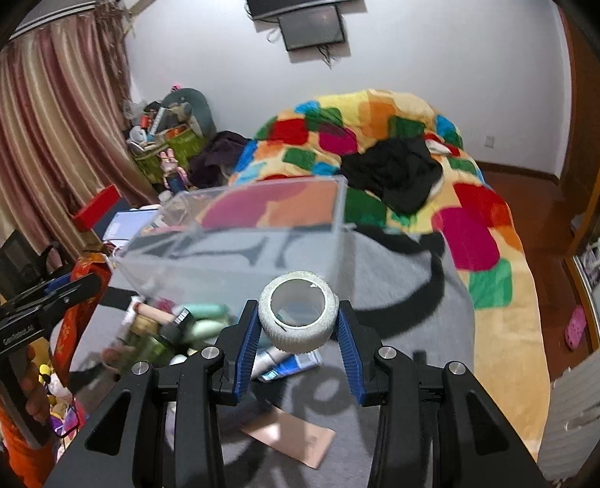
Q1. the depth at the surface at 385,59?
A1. ~45.3 in.

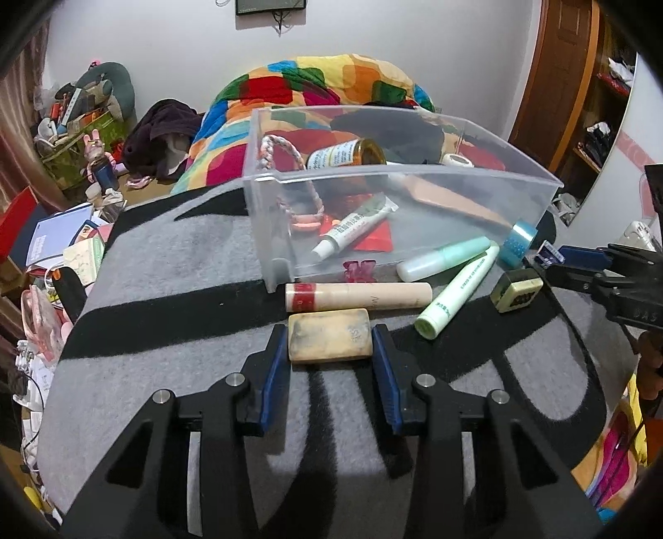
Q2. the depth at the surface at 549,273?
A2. ~6.2 in.

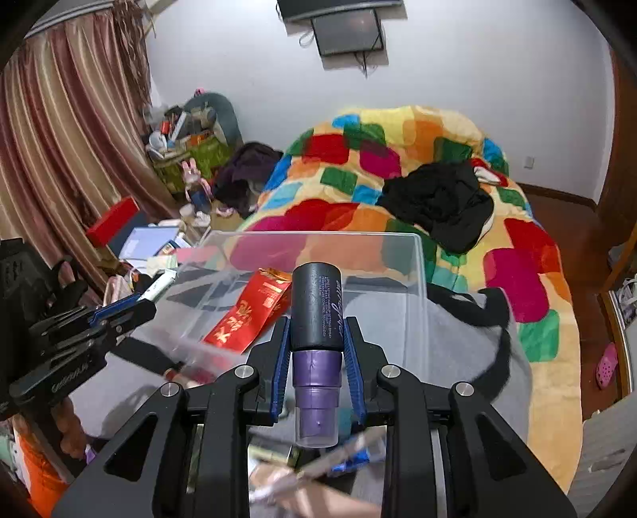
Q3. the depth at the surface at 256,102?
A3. ~58.5 in.

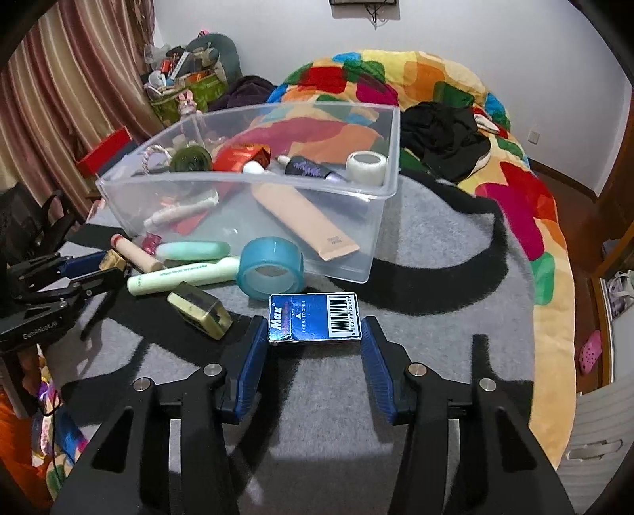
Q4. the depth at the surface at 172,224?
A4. ~6.7 in.

